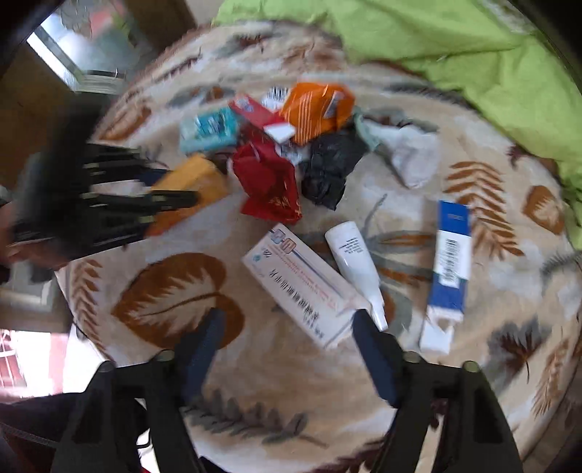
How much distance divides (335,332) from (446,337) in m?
0.12

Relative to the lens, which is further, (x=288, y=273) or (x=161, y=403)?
(x=288, y=273)

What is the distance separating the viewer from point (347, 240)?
0.18 m

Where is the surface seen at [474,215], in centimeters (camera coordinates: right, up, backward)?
(21.8, 4.1, -19.0)

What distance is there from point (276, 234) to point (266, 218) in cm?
1.8

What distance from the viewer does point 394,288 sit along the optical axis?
19.0 centimetres

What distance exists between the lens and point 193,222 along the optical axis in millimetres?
228

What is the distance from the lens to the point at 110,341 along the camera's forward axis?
211mm

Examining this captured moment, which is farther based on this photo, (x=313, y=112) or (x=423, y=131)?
(x=423, y=131)

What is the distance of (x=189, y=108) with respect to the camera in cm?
27.2

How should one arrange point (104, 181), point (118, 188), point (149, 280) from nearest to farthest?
point (104, 181), point (149, 280), point (118, 188)

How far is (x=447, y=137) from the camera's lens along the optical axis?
0.21 metres

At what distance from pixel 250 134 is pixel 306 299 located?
0.625ft

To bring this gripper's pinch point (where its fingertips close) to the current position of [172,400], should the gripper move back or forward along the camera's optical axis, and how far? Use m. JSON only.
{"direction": "back", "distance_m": 0.075}

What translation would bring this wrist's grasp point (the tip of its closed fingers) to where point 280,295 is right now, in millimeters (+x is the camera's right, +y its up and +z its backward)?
(-6, 0, -53)

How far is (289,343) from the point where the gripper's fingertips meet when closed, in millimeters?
77

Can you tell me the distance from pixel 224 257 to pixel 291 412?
166mm

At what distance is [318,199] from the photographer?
0.20 metres

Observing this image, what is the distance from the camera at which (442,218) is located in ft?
0.55

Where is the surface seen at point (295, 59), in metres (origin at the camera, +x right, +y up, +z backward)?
(0.014, 0.325, -0.276)

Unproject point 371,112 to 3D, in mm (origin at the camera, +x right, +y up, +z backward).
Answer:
(110, 181, -236)

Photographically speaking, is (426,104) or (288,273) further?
(426,104)

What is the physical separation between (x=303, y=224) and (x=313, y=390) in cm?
15.9

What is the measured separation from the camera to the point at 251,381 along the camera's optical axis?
183 millimetres

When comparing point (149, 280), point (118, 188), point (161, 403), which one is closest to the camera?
point (161, 403)

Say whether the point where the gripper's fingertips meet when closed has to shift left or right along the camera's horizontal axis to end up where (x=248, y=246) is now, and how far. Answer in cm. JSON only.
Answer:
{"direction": "left", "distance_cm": 3.9}
